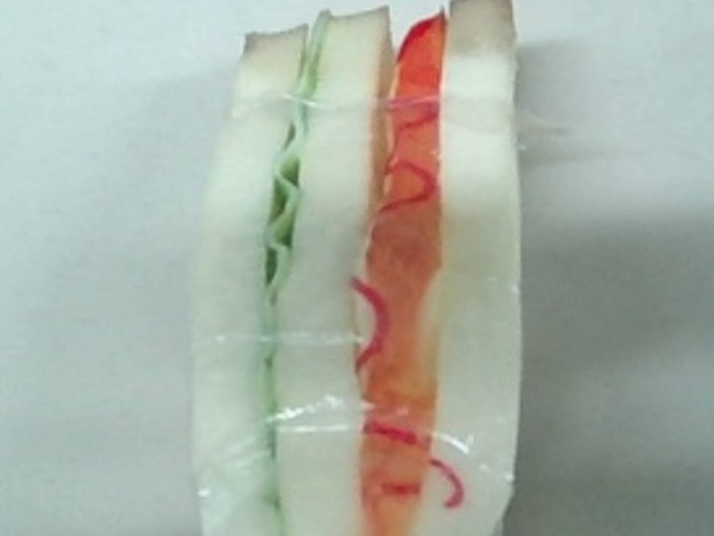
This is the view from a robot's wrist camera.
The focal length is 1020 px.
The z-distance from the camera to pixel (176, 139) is 22 centimeters.
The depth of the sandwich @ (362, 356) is 12 centimeters.
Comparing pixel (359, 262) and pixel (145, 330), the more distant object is pixel (145, 330).
